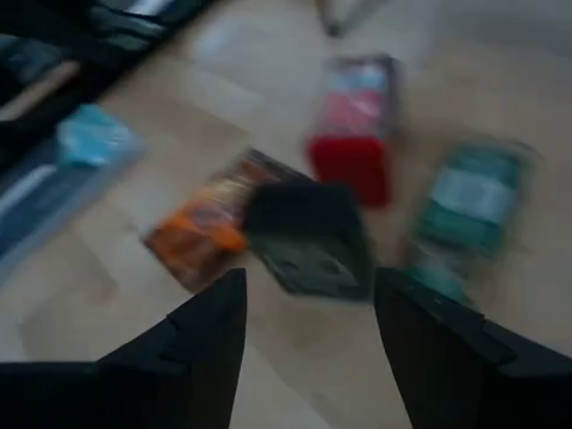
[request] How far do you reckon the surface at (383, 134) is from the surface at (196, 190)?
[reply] Roughly 17.7 centimetres
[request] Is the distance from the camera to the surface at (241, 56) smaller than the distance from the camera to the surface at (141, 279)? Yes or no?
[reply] No
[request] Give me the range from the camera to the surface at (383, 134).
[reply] Roughly 22.7 centimetres
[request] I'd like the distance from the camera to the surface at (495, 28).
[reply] Roughly 33.7 centimetres
